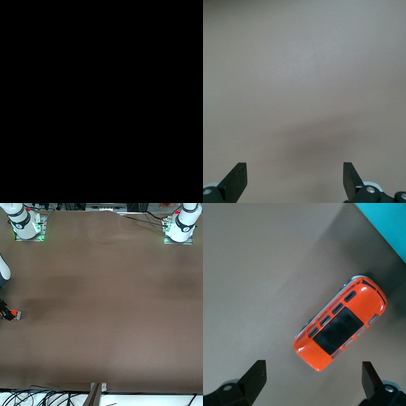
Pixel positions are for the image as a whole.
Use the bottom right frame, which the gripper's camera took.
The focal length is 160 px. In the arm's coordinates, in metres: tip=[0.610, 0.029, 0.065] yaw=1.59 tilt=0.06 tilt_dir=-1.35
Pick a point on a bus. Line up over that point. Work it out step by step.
Bus: at (341, 322)
Spot straight below the gripper: (317, 358)
Offset right in the image ≈ 0.026 m
Offset up in the image ≈ 0.040 m
Image right, in the arm's axes = (cos(yaw), sin(yaw)) = (cos(1.59), sin(1.59)) = (-0.019, 1.000)
Image up, in the arm's axes = (-sin(yaw), cos(yaw)) = (-1.000, -0.019)
Move = offset right × image right + offset up × image up = 0.026 × (-0.019, 1.000) + 0.040 × (-1.000, -0.019) = (-0.040, 0.025) m
Goal = tip + move = (0.610, 0.029) + (-0.040, 0.025) = (0.570, 0.054) m
Distance to move = √((-0.040)² + 0.025²) = 0.047 m
Lined up already (within 0.02 m)? 0.047 ≥ 0.02, so no
